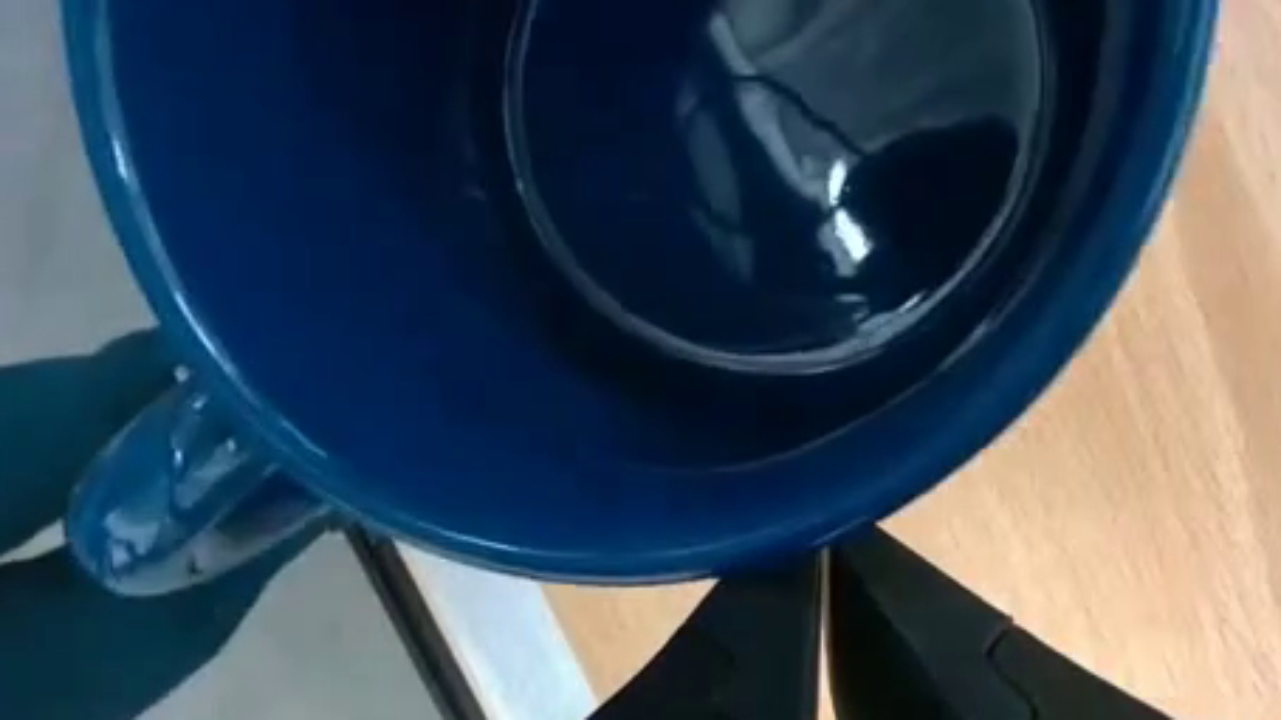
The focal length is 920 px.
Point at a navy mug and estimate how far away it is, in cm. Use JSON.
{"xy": [622, 264], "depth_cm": 13.6}
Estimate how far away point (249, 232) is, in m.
0.10
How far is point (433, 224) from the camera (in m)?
0.12
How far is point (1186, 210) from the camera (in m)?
0.14
